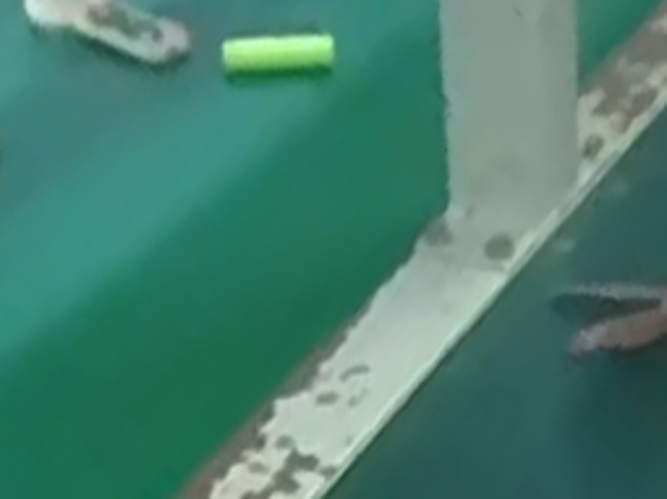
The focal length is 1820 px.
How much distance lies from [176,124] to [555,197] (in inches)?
7.59

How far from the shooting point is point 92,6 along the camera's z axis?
84.7 cm

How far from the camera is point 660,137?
708 millimetres

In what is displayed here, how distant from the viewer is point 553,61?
0.638 meters

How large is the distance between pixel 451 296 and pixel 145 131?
20.5cm

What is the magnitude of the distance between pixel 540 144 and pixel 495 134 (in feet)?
0.060

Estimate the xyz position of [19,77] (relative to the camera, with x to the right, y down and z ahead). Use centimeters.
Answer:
(-13.9, -7.7, 82.8)

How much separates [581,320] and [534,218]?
0.263 ft

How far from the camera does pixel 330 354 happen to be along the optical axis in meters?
0.600

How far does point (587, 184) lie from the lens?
2.289 feet

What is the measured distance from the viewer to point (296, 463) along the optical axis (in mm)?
557

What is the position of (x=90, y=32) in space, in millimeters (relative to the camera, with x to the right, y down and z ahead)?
(-109, -98, 837)

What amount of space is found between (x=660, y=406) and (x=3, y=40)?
418mm

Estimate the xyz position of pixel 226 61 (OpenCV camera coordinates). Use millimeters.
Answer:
(-46, -82, 800)

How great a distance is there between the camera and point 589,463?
554mm

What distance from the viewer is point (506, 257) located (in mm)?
640

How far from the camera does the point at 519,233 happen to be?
67.6 cm
